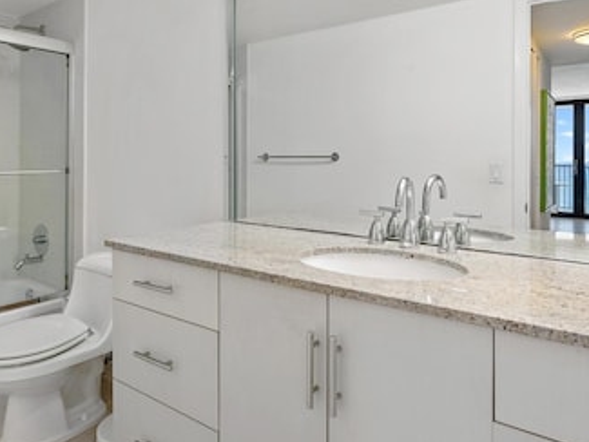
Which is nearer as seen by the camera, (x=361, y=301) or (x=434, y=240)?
(x=361, y=301)

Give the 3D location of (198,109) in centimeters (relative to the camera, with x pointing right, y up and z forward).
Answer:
(-44, 51, 210)

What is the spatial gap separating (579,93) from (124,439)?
1.65 m

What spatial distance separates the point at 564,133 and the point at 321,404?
37.1 inches

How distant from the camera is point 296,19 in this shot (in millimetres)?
1818

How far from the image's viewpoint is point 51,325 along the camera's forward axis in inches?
81.4

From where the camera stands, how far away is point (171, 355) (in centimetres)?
140

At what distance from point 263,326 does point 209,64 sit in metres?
1.31

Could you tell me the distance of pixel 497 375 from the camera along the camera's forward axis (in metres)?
0.91

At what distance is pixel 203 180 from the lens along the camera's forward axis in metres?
2.13

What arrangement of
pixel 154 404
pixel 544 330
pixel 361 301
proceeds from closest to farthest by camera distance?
pixel 544 330, pixel 361 301, pixel 154 404

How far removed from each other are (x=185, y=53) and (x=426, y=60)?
113cm

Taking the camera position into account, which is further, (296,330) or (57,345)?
(57,345)

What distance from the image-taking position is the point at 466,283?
44.4 inches

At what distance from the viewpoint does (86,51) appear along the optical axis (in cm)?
254

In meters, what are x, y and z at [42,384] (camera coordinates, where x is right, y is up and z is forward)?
(-0.98, -0.63, 1.84)

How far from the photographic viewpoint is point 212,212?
6.93 feet

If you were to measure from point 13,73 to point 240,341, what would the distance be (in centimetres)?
241

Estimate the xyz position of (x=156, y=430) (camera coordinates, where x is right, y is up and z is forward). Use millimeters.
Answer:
(-417, -609, 1457)

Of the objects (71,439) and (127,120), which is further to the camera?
(127,120)

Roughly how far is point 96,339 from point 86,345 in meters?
0.05

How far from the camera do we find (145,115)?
7.55 ft

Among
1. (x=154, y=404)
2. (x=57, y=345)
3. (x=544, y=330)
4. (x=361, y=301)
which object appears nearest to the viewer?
(x=544, y=330)
